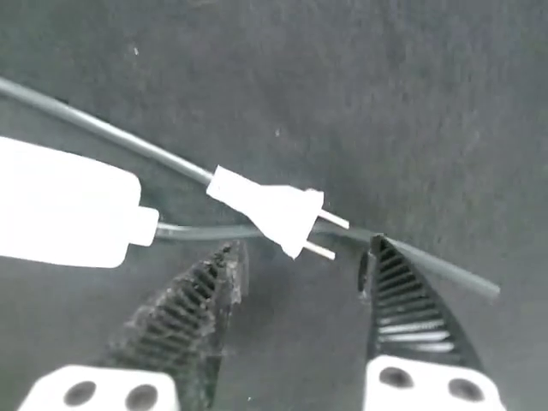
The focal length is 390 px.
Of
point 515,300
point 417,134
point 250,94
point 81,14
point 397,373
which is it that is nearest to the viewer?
point 397,373

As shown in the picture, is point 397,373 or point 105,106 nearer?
point 397,373

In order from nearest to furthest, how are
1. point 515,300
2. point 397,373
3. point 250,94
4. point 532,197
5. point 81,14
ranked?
point 397,373 → point 81,14 → point 250,94 → point 532,197 → point 515,300

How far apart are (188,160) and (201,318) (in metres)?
0.06

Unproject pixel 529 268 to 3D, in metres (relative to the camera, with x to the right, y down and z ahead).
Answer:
(0.141, 0.037, 0.211)

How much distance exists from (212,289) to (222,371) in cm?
9.0

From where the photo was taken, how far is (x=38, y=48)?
0.11m

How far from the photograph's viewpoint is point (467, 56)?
5.94 inches

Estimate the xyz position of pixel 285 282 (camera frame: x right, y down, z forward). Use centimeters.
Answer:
(0.7, 3.6, 16.9)

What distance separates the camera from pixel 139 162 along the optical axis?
0.13m

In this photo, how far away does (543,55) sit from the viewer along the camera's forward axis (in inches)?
6.31

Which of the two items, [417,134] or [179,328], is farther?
[417,134]

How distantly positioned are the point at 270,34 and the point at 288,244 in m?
0.08

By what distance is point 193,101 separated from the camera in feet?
0.42

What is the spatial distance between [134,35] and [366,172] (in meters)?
0.10

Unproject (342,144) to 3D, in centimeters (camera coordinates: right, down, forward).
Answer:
(2.9, -2.2, 15.1)

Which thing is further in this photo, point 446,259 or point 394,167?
point 446,259

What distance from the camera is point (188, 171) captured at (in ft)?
0.45

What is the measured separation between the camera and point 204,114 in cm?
13.2

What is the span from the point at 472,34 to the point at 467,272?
0.375 ft

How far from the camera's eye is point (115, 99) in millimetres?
123

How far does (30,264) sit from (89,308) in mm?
27

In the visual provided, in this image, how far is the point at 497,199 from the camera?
185mm
